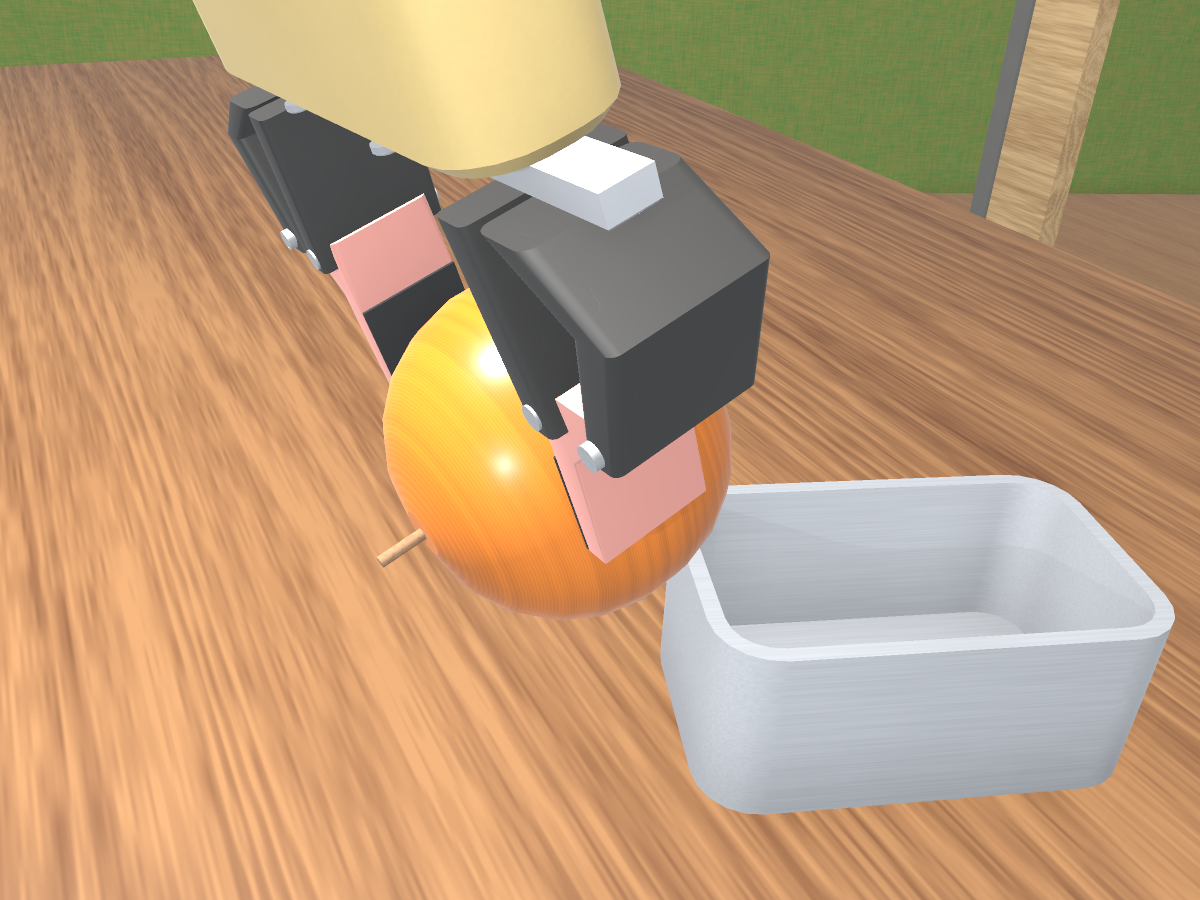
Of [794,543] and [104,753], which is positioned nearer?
[104,753]

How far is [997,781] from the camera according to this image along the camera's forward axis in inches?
13.55

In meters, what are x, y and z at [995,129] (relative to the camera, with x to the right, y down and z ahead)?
(1.014, -0.821, 2.740)

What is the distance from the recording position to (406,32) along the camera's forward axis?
0.409ft

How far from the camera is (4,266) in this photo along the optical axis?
0.70 m

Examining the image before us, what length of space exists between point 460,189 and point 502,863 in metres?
0.66

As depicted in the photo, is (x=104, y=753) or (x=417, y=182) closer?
(x=417, y=182)

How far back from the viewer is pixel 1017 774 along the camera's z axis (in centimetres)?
34.4

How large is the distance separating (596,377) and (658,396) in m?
0.01

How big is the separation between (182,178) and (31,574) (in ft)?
1.76

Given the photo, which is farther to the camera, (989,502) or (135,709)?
(989,502)

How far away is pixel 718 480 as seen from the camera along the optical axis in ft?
0.69

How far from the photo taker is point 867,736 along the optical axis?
32.5cm

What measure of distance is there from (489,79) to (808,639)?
315 mm

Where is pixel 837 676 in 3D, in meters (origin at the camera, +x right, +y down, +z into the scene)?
(0.069, 0.066, 0.310)

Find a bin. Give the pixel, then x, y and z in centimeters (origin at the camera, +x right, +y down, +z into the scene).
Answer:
(906,692), at (9.1, 7.2, 31.7)

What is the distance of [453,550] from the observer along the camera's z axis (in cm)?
20.5

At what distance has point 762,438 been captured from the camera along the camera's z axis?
1.781 ft
